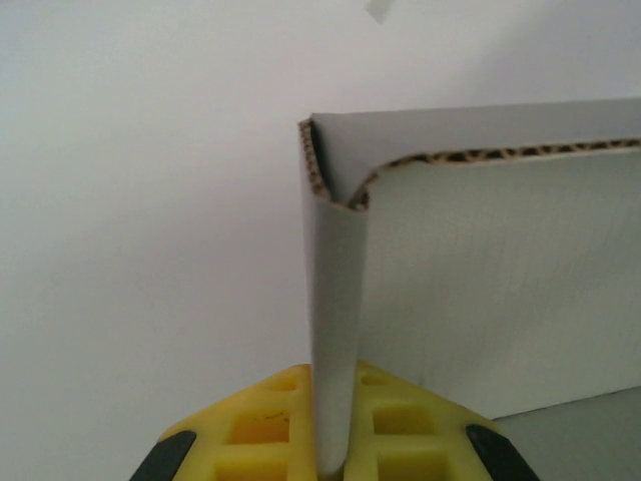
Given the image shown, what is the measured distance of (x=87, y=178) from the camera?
29.9 cm

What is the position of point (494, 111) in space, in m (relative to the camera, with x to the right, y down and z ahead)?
(0.138, -0.101, 0.305)

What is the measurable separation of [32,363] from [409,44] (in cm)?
37.5

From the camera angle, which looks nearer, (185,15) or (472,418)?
(472,418)

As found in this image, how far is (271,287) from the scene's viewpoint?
0.270m

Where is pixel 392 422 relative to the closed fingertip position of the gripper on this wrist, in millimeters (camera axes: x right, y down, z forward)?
(12, -1, -22)

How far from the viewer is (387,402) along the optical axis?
0.234ft

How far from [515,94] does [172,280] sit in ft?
1.005

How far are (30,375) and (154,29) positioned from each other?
0.294 m

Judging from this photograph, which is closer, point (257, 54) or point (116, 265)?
point (116, 265)

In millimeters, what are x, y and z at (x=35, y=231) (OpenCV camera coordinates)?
(-206, -6, 285)

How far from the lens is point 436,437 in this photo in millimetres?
61

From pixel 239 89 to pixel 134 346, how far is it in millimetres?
214

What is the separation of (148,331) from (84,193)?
119mm

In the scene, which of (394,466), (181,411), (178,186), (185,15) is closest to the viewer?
(394,466)

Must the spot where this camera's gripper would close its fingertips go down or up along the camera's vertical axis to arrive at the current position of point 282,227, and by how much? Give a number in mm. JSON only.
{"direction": "up", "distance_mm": 44}

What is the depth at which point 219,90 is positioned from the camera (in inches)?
12.78

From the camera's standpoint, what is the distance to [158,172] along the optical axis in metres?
0.300

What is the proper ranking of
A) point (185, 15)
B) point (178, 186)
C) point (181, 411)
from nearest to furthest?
point (181, 411), point (178, 186), point (185, 15)

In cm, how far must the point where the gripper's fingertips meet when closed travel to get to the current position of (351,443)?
3.4

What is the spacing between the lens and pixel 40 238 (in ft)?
0.928

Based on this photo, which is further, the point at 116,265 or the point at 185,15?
the point at 185,15

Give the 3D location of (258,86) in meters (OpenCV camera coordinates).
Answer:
(-0.049, -0.128, 0.326)

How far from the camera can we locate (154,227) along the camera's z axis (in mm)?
285

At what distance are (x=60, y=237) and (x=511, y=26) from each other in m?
0.410

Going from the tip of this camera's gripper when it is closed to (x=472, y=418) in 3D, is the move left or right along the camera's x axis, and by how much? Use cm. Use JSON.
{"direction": "right", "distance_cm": 2.4}

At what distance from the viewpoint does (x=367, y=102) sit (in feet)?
1.050
